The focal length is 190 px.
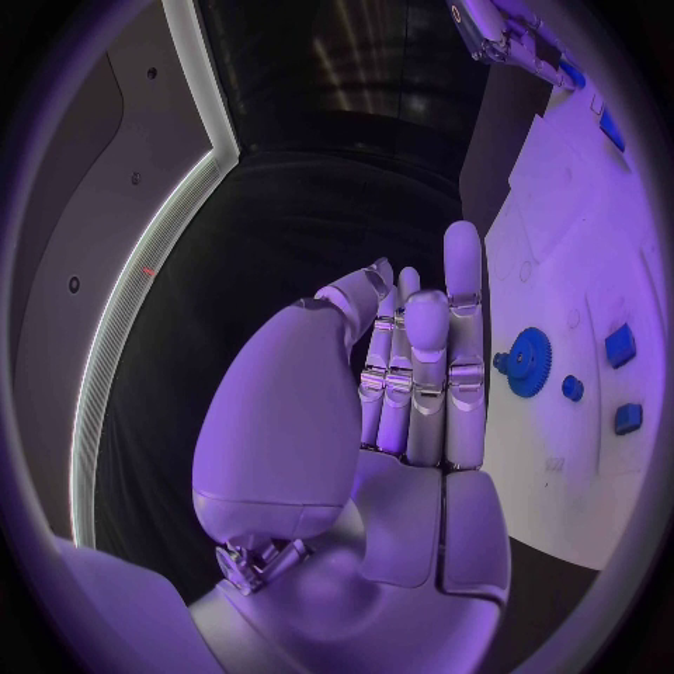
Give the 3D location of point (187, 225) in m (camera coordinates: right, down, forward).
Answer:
(-0.994, -0.591, 0.929)

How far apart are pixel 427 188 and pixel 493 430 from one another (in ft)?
3.111

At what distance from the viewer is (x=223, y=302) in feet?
2.289

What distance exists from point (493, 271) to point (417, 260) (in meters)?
0.414

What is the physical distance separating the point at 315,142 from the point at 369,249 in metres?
0.805

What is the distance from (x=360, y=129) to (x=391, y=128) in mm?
177

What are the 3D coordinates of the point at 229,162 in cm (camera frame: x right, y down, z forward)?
(-80.5, -103.3, 103.3)

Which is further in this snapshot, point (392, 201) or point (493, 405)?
point (392, 201)

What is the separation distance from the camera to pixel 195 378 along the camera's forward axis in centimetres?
61.3

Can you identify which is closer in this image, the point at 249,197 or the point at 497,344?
the point at 497,344

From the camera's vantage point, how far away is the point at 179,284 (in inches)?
30.25

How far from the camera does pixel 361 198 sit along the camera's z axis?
0.787 m

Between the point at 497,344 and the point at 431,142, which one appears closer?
the point at 497,344

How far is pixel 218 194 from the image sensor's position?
980 mm

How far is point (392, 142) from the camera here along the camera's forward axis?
836 mm

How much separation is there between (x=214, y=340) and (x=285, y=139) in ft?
3.654

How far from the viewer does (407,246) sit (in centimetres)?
67.8

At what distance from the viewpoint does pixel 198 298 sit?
0.723 meters

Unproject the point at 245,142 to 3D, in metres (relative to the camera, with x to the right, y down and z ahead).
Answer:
(-0.694, -1.151, 1.016)

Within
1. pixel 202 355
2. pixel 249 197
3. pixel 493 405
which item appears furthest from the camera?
pixel 249 197

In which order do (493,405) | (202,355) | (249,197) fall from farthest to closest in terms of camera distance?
(249,197) > (202,355) > (493,405)

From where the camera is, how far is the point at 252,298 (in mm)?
687

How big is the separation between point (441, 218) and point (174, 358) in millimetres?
1272
